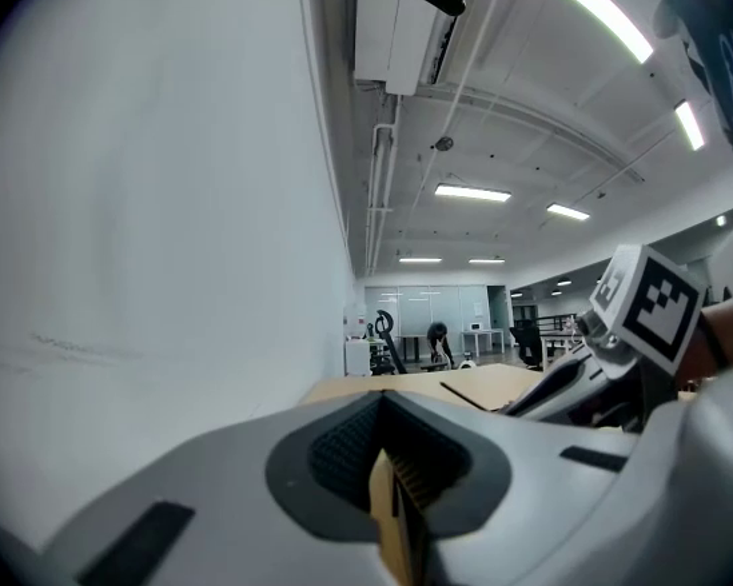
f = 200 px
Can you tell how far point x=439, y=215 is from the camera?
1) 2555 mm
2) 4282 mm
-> 2)
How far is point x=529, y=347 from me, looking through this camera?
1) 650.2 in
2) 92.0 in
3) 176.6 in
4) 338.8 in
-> 2)
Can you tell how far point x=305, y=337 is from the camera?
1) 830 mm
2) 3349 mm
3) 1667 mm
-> 1)
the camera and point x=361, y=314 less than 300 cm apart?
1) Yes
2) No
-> 1)
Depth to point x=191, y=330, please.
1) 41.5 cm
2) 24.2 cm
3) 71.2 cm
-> 2)
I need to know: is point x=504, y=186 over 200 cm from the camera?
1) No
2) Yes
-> 2)
